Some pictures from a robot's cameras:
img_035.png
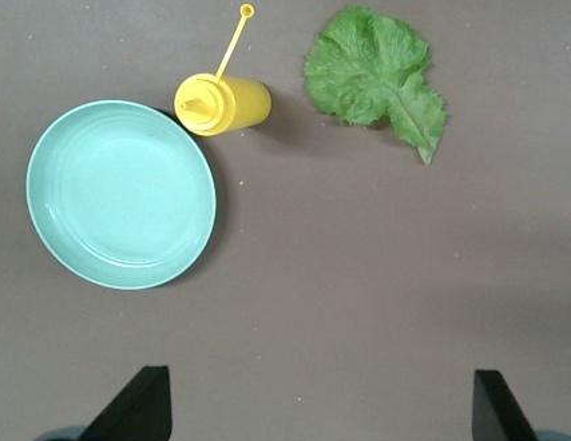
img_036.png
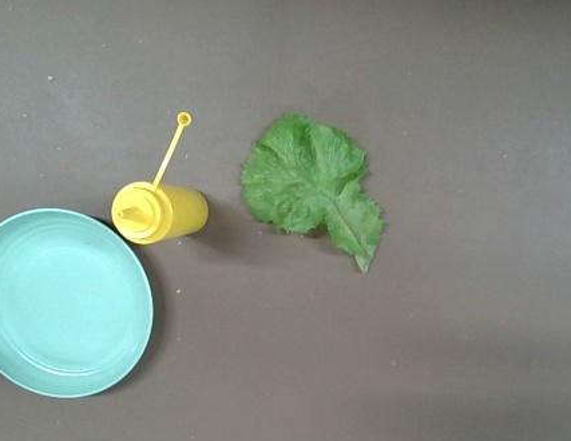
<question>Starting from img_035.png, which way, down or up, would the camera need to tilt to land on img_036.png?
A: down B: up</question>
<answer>B</answer>
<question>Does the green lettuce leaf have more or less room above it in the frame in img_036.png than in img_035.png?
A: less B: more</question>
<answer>B</answer>
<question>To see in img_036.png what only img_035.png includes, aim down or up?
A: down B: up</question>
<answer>A</answer>
